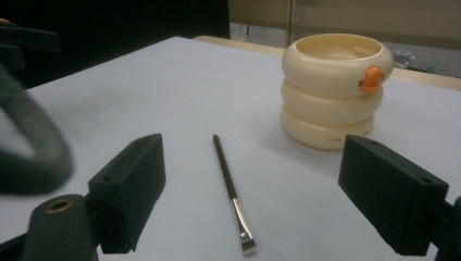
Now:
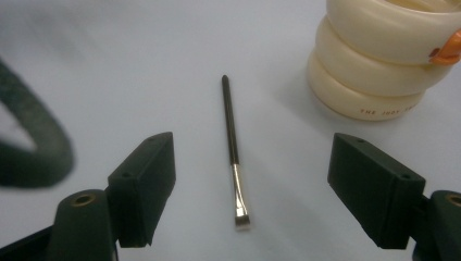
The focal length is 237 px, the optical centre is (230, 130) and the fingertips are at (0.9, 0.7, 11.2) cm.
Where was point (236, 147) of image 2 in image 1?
[233, 185]
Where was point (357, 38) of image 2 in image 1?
[309, 84]
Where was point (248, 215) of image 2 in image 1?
[253, 239]
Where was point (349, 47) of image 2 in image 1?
[307, 93]
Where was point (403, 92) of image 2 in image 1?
[357, 119]
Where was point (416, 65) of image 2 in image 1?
[355, 96]
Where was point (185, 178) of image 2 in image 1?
[185, 213]
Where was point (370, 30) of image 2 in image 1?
[315, 77]
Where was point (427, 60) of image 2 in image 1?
[359, 90]
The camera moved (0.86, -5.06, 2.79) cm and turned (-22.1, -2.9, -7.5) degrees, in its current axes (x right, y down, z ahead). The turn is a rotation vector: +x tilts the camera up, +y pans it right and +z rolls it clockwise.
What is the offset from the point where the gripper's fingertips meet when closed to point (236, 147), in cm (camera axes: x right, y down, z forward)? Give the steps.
In image 1: (233, 185)
Lens distortion: small
Without the rotation = (233, 185) rotated by (22.1, 2.9, 7.5) degrees = (244, 93)
Disparity in y = 93 - 147 = -54 px
Pixels from centre = 93 - 130 = -37 px
Depth = (focal length × move down - pixels from centre × move ahead) / disparity = (237 × (-5.06) - (-37) × 2.79) / (-54) = (-1199.22 - (-103.23)) / (-54) = -1095.99 / (-54) = 20.3 cm
Right of the camera = (x - centre x) × depth / focal length = (236 - 230) × 20.3 / 237 = 0.5 cm
Down from the camera = (y - centre y) × depth / focal length = (147 - 130) × 20.3 / 237 = 1.5 cm
From the fingertips = (right, down, depth) - fingertips = (0.5, 1.5, 20.3) - (0.9, 0.7, 11.2) = (-0.4, 0.8, 9.1) cm
Would closing now pinch that exact spot? no
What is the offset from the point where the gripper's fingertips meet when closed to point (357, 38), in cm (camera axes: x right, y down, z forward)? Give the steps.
In image 1: (309, 84)
Lens distortion: small
Without the rotation = (309, 84) rotated by (22.1, 2.9, 7.5) degrees = (350, -12)
Disparity in y = -12 - 38 = -50 px
Pixels from centre = -12 - 130 = -142 px
Depth = (focal length × move down - pixels from centre × move ahead) / disparity = (237 × (-5.06) - (-142) × 2.79) / (-50) = (-1199.22 - (-396.18)) / (-50) = -803.04 / (-50) = 16.1 cm
Right of the camera = (x - centre x) × depth / focal length = (357 - 230) × 16.1 / 237 = 8.6 cm
Down from the camera = (y - centre y) × depth / focal length = (38 - 130) × 16.1 / 237 = -6.2 cm
From the fingertips = (right, down, depth) - fingertips = (8.6, -6.2, 16.1) - (0.9, 0.7, 11.2) = (7.7, -6.9, 4.9) cm
Would closing now pinch that exact spot? no
